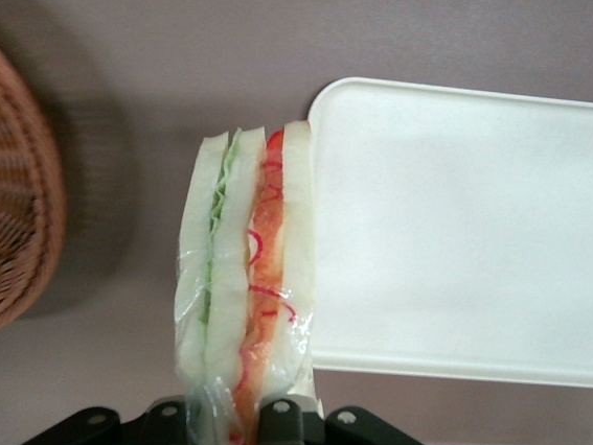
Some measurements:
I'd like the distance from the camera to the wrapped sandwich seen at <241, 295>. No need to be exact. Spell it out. One hundred twenty-one millimetres
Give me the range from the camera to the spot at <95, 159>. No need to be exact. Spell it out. Three hundred thirty-five millimetres
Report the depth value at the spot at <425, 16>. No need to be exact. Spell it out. Two hundred ninety-nine millimetres
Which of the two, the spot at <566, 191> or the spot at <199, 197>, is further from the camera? The spot at <566, 191>
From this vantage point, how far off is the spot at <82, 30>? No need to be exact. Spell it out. Three hundred two millimetres
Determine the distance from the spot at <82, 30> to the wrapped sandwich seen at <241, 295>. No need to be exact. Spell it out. Two hundred eighty-one millimetres
